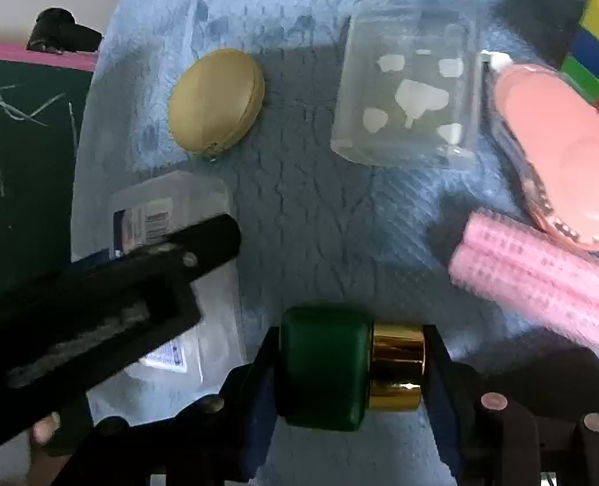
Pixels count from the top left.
> Determine whether the spot at (438, 149) is positioned farther from the camera than the spot at (135, 286). (yes/no)
Yes
> How far away from the viewer does the spot at (576, 213) sit?
About 3.2 inches from the camera.
> Which lies at a shorter distance from the camera: the spot at (138, 47) or the spot at (342, 276)?
The spot at (342, 276) is closer.
> Depth reading at the spot at (110, 175)?
About 7.8 inches.
> dist the spot at (575, 130) to the spot at (135, 286)?
It's about 5.4 inches.
> What depth would a depth sensor at the camera report for the spot at (575, 130)?
About 3.2 inches.
> Checking: how far is the spot at (138, 47) from the spot at (110, 175)?
About 3.5 inches, straight-line.
